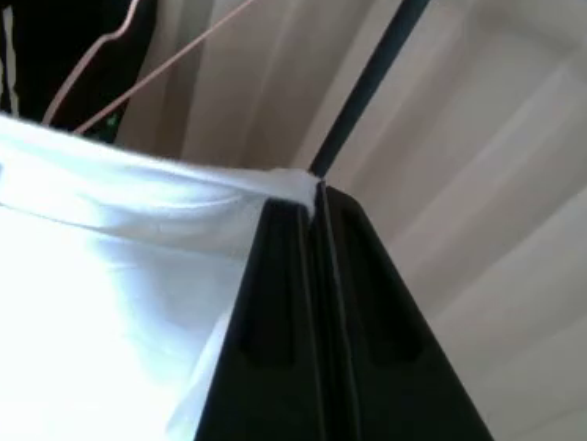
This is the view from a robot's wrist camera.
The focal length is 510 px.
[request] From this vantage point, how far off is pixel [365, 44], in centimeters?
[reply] approximately 67.6 cm
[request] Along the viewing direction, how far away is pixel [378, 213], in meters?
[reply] approximately 0.919 m
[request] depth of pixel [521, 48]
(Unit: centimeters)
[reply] approximately 64.1 cm
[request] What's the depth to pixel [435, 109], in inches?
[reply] approximately 29.9 in
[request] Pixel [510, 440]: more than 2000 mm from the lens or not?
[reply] no
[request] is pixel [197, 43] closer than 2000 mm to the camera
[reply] yes
